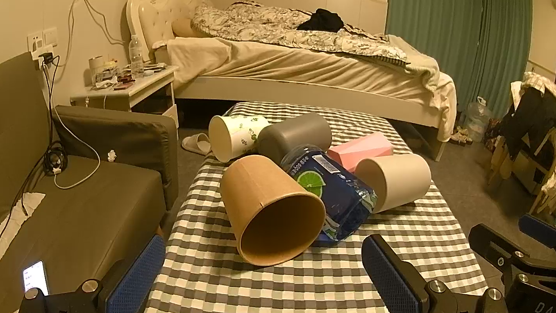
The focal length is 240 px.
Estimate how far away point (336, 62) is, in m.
1.171
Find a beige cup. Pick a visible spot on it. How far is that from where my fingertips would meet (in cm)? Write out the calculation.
Where the fingertips would meet: at (261, 230), depth: about 13.1 cm
Beige cup: at (274, 217), depth: about 25.9 cm
Forward = object depth - fingertip depth = 25.9 - 13.1 = 12.8 cm
Right of the fingertips: about 1.4 cm
Down from the fingertips: about 2.0 cm
Total distance = sqrt(forward^2 + right^2 + down^2) = sqrt(12.8^2 + 1.4^2 + 2.0^2) = 13.0 cm
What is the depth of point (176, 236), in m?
0.243
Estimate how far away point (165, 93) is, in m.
1.220
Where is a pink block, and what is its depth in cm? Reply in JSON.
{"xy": [348, 154], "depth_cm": 31.1}
